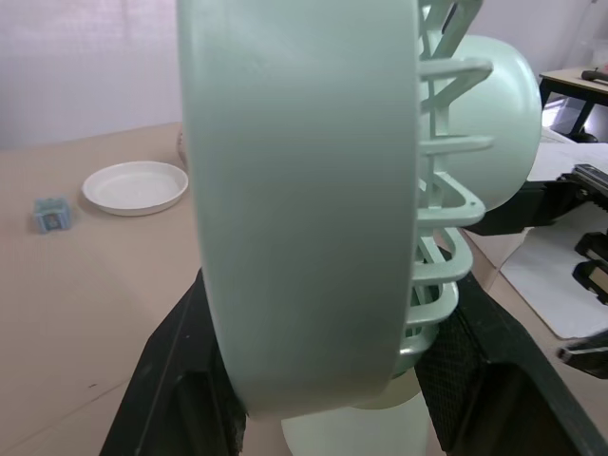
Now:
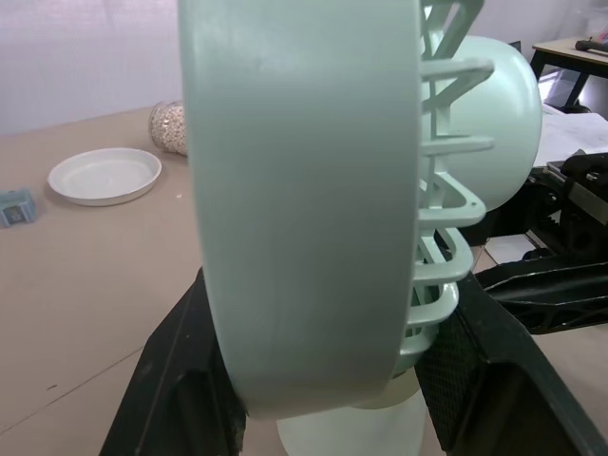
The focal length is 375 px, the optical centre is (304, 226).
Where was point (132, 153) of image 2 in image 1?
[161, 167]
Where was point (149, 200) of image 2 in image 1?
[177, 213]
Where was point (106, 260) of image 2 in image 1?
[138, 268]
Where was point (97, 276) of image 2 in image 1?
[130, 283]
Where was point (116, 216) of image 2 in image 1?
[146, 226]
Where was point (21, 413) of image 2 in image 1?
[64, 408]
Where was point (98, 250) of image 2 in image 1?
[130, 258]
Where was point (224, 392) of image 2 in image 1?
on the gripper
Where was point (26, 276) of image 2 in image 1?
[63, 280]
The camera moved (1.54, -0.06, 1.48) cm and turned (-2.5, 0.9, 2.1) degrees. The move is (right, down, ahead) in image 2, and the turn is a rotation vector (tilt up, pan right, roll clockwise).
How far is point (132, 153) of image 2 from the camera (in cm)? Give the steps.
Match in image 1: (161, 167)
Lens distortion: small
With the camera's turn undone = (161, 167) rotated by (2.5, -0.9, -2.1) degrees = (151, 155)
Shift in x = 151 - 132 = 19 px
Pixels from centre = 151 - 304 = -153 px
Depth = (focal length * move right - pixels from centre * move ahead) / shift = (375 * 1.54 - (-153) * 1.48) / 19 = (577.5 - (-226.44)) / 19 = 803.94 / 19 = 42.3 cm
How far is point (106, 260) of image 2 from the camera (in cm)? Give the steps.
Match in image 1: (138, 268)
Lens distortion: small
With the camera's turn undone = (138, 268) rotated by (2.5, -0.9, -2.1) degrees = (133, 258)
Shift in x = 133 - 106 = 27 px
Pixels from centre = 133 - 304 = -171 px
Depth = (focal length * move right - pixels from centre * move ahead) / shift = (375 * 1.54 - (-171) * 1.48) / 27 = (577.5 - (-253.08)) / 27 = 830.58 / 27 = 30.8 cm
